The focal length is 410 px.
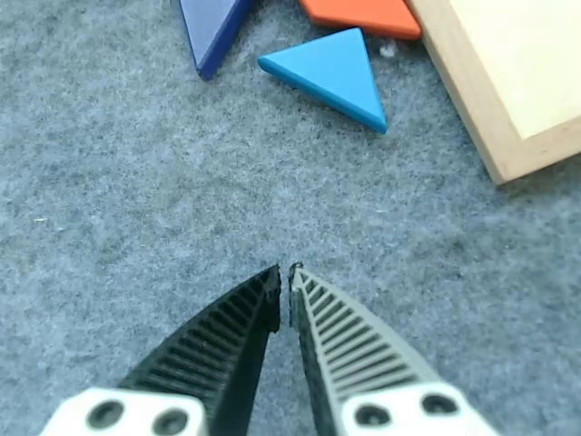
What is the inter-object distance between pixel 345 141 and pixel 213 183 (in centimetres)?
4.5

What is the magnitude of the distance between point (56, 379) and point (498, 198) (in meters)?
0.153

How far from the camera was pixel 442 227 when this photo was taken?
12.2cm

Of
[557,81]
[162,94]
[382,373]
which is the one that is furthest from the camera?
[162,94]

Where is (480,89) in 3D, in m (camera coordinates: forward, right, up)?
(0.116, 0.053, 0.036)

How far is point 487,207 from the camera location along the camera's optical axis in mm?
121

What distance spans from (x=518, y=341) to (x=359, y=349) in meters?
0.060

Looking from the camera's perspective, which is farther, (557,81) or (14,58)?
(14,58)

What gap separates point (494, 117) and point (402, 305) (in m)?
0.060

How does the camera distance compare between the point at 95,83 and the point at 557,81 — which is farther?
the point at 95,83

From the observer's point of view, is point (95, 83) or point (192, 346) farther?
point (95, 83)

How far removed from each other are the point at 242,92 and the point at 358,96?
0.126 ft

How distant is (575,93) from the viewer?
0.117m

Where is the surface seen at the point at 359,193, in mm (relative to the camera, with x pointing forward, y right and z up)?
(127, 21, 7)

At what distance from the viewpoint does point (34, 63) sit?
0.482 feet

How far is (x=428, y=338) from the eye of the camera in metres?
0.121

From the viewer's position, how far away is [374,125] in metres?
0.122

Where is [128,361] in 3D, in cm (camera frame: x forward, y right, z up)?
(13.5, -5.4, -4.7)

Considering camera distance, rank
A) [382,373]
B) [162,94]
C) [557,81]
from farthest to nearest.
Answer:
1. [162,94]
2. [557,81]
3. [382,373]

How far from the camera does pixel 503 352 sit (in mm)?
118

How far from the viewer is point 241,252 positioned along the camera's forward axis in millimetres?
131

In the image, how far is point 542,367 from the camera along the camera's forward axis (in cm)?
11.6

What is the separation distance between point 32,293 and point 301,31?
12.7cm
